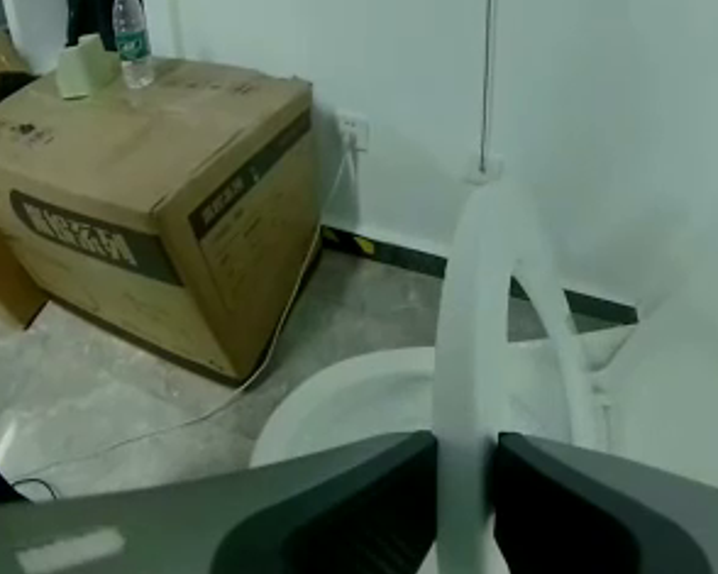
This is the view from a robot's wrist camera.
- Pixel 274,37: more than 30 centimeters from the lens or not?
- yes
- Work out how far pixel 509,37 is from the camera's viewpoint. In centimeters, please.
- Roughly 56.4 centimeters.
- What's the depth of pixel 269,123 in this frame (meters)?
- It's 0.628 meters away.
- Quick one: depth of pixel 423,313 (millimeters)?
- Around 1010 millimeters.
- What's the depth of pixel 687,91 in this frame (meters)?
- About 0.458 meters.
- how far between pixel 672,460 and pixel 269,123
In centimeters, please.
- Close to 74.8 centimeters.
